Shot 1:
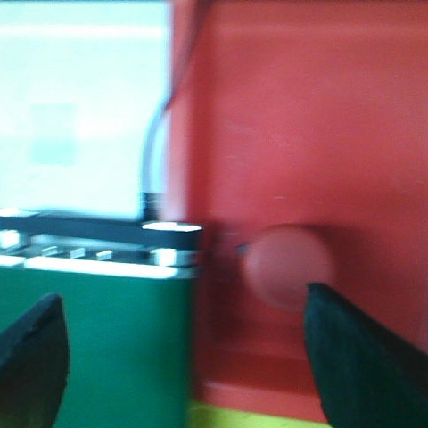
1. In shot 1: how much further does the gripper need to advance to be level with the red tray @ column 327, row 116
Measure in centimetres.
16
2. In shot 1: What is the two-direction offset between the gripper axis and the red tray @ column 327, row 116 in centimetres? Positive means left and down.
(-8, -3)
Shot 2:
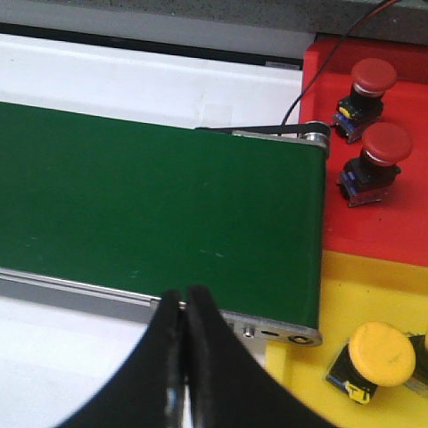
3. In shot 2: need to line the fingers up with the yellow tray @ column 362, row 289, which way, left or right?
right
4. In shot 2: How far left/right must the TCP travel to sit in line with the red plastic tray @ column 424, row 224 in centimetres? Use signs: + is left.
-21
